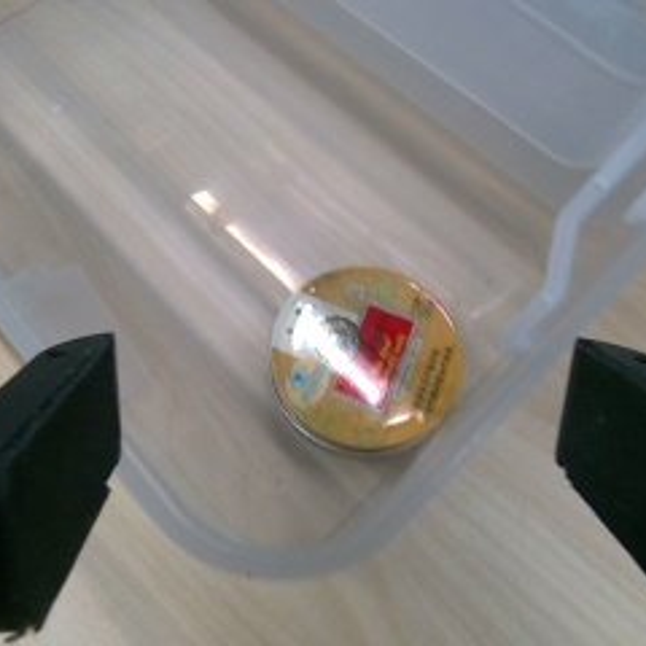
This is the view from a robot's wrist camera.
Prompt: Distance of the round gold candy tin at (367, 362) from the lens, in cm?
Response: About 21.4cm.

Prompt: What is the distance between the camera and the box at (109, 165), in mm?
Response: Somewhere near 278mm.

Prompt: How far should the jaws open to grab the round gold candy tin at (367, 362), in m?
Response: 0.069m

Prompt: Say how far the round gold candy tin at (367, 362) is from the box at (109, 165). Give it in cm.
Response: Around 15.8cm, point to point.

